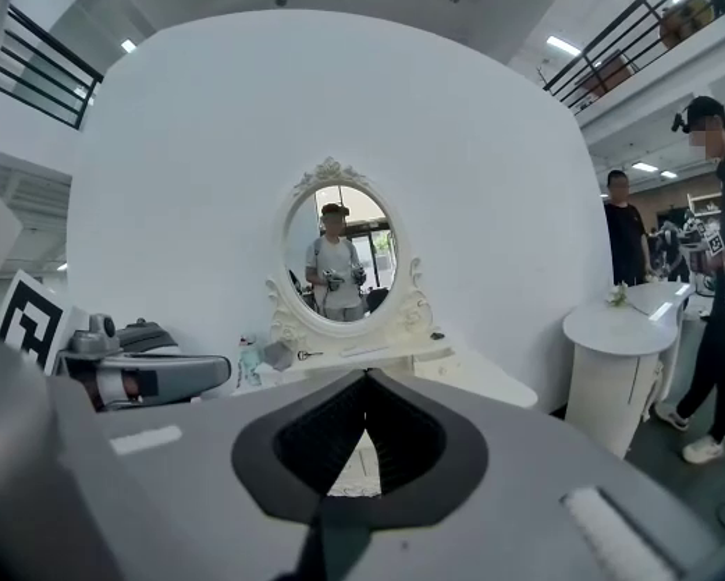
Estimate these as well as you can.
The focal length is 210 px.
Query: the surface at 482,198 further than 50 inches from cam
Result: no
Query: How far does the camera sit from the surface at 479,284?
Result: 34.0 inches
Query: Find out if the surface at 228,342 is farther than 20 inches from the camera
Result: yes
